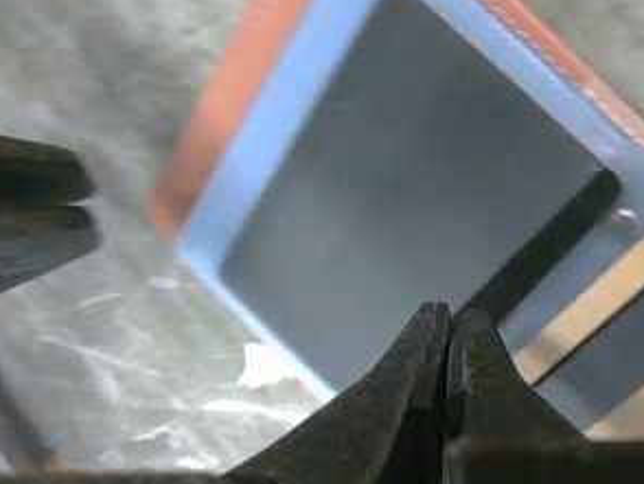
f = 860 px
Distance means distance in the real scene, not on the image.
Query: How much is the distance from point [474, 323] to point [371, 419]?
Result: 45 millimeters
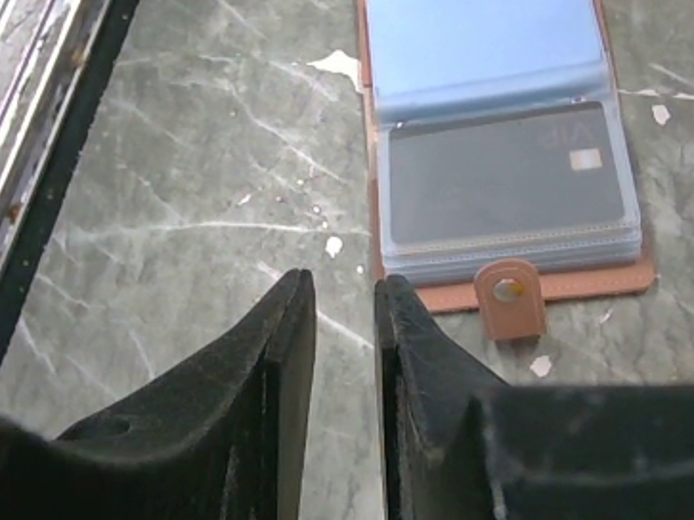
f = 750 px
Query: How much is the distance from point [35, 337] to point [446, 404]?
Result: 290 millimeters
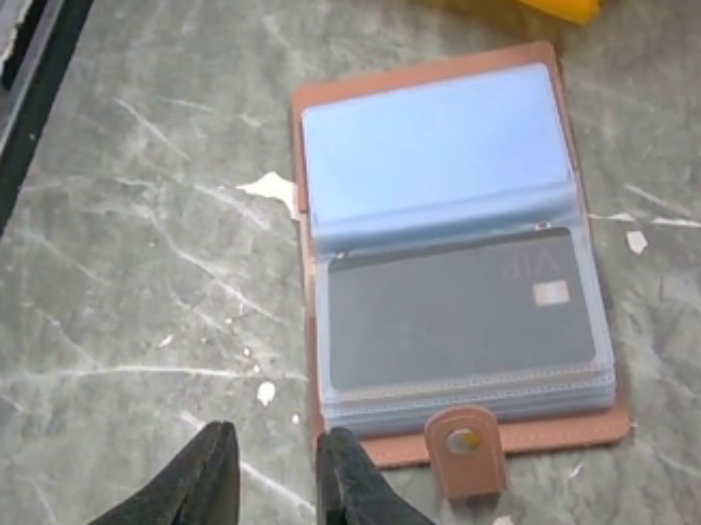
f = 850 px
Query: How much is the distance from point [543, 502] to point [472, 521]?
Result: 23 millimeters
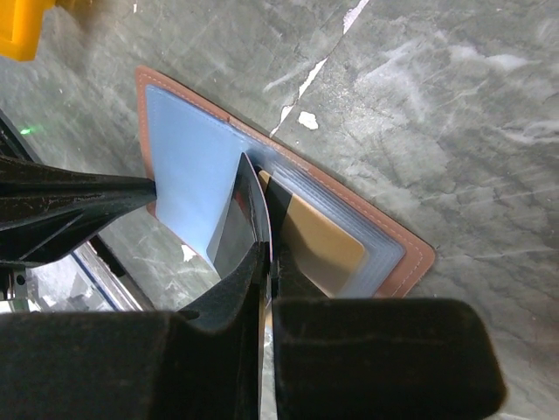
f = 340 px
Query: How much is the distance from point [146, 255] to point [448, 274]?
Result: 230 millimeters
